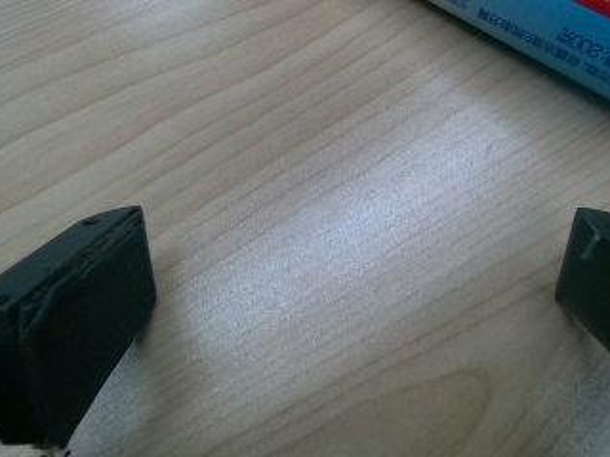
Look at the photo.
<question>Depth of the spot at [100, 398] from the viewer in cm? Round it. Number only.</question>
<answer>9</answer>
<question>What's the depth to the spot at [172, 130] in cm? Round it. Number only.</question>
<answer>12</answer>
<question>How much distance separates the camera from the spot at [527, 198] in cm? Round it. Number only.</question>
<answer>11</answer>
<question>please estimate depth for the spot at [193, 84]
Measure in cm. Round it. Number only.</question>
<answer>12</answer>
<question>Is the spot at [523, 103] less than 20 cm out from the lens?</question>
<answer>Yes.</answer>
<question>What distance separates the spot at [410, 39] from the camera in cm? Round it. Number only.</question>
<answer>13</answer>
